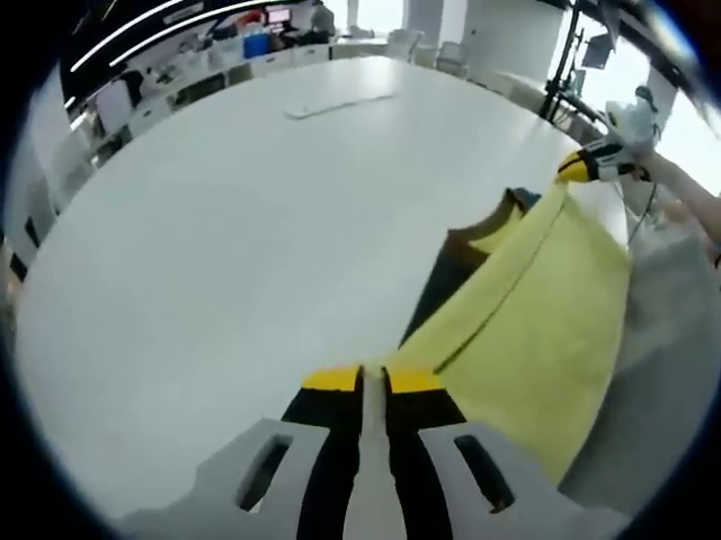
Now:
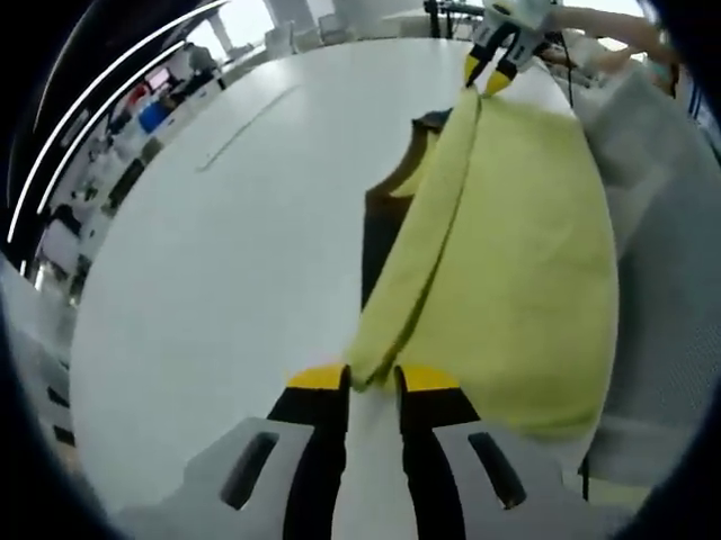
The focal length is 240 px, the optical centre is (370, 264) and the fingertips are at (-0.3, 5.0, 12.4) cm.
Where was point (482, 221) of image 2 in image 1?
[530, 305]
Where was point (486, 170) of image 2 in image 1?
[548, 264]
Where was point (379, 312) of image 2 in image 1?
[423, 343]
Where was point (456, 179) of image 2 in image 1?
[524, 259]
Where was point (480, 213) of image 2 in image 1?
[531, 298]
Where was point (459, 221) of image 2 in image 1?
[513, 296]
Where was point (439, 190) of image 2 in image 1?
[509, 262]
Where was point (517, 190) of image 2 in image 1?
[564, 293]
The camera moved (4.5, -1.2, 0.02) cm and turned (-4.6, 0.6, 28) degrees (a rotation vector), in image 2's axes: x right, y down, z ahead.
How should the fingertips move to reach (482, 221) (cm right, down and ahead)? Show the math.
In image 1: (530, 305)
Lens distortion: too large to triangulate
Depth: about 17.0 cm
Right of the camera: about 8.8 cm
Down from the camera: about -3.4 cm
Offset = (right, down, depth) - fingertips = (8.8, -3.4, 17.0) - (-0.3, 5.0, 12.4) = (9.1, -8.4, 4.6) cm
Would closing now pinch that exact spot? no
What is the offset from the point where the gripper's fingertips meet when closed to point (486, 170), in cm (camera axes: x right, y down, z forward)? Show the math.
In image 1: (548, 264)
Lens distortion: too large to triangulate
Depth: about 19.2 cm
Right of the camera: about 10.8 cm
Down from the camera: about -8.8 cm
Offset = (right, down, depth) - fingertips = (10.8, -8.8, 19.2) - (-0.3, 5.0, 12.4) = (11.1, -13.8, 6.8) cm
Would closing now pinch that exact spot? no
